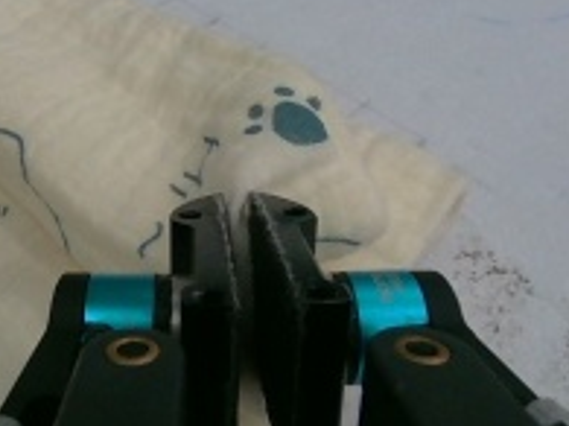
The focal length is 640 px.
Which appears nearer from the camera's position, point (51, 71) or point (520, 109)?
point (51, 71)

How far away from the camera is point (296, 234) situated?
3.52 inches

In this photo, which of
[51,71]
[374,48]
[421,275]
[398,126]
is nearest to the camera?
[421,275]

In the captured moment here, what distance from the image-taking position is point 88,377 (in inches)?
2.41

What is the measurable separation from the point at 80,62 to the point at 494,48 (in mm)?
129

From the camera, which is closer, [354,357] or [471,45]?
[354,357]

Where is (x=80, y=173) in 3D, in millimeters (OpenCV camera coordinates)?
(-42, -8, 127)

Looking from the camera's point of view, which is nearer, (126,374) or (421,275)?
(126,374)

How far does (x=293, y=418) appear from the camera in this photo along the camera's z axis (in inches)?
3.09

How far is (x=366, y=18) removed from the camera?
215 mm

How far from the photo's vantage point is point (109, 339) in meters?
0.068

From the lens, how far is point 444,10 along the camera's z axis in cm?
22.2

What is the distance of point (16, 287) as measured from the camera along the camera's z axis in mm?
134

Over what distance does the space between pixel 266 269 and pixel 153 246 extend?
0.107ft

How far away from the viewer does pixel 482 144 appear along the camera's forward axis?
0.182 meters

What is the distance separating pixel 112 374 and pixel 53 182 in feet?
0.255

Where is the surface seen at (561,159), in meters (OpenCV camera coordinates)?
(0.071, -0.014, 0.181)

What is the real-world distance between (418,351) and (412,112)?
0.123m

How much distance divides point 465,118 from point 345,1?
62 millimetres

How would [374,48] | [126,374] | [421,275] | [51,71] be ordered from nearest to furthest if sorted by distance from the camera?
[126,374], [421,275], [51,71], [374,48]

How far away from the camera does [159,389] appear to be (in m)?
0.061

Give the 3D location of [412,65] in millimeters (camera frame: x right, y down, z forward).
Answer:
(37, -44, 201)
